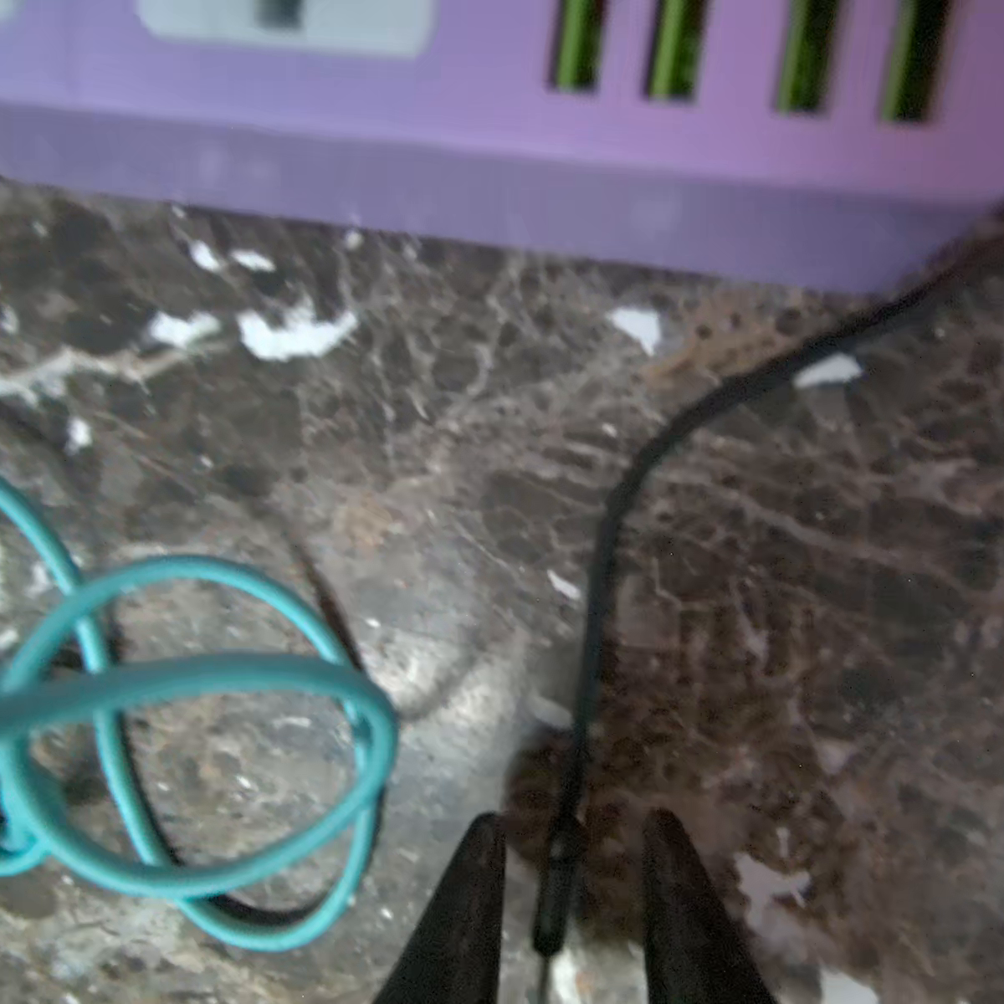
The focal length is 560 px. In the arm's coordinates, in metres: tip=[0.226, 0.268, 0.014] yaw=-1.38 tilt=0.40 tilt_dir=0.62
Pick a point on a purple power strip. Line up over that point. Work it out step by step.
Purple power strip: at (437, 144)
Going straight down, the gripper lands at: (573, 827)
Offset right in the picture ≈ -0.010 m
Offset up in the picture ≈ 0.090 m
Picture right, in the arm's axes = (cos(yaw), sin(yaw)) = (cos(-1.38), sin(-1.38)) = (0.190, -0.982)
Picture up, in the arm's axes = (-sin(yaw), cos(yaw)) = (0.982, 0.190)
Move = offset right × picture right + offset up × picture up = -0.010 × (0.190, -0.982) + 0.090 × (0.982, 0.190) = (0.086, 0.027) m
New position = tip + move = (0.226, 0.268) + (0.086, 0.027) = (0.312, 0.295) m
Length of the move = √(0.086² + 0.027²) = 0.090 m
Lined up to begin with (within 0.02 m)? 0.090 ≥ 0.02, so no
